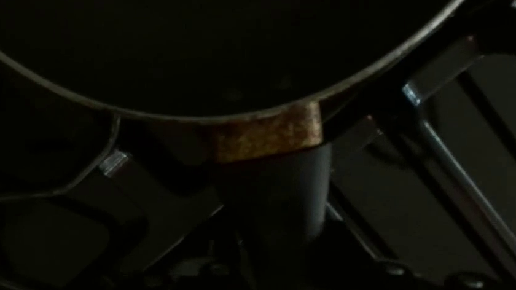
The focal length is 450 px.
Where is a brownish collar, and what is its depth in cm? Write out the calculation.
Position in the image: (269, 134)
Opposite edges: (212, 145), (321, 122)
Apparent size = √((321 − 212)² + (145 − 122)²) = 111 px
Real size ≈ 3.7 cm
Distance = focal length × real size ÷ apparent size = 450 × 3.7 ÷ 111 = 15.0 cm
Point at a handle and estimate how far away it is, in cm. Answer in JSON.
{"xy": [284, 191], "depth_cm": 15.2}
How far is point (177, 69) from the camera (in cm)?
15.4
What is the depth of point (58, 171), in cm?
25.6
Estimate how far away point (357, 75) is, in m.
0.137
